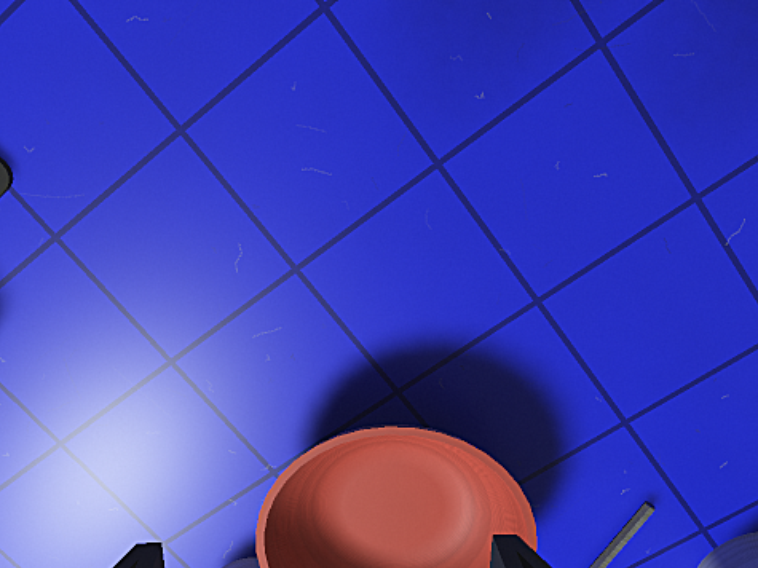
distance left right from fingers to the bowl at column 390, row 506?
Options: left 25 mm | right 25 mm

right 25 mm

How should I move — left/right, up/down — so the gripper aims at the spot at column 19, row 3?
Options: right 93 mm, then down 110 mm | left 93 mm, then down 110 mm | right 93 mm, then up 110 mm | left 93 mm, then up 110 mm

left 93 mm, then up 110 mm

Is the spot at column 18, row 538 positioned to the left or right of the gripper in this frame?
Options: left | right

left

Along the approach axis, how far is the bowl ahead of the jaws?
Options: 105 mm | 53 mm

105 mm

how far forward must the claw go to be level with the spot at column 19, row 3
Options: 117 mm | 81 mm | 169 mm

117 mm

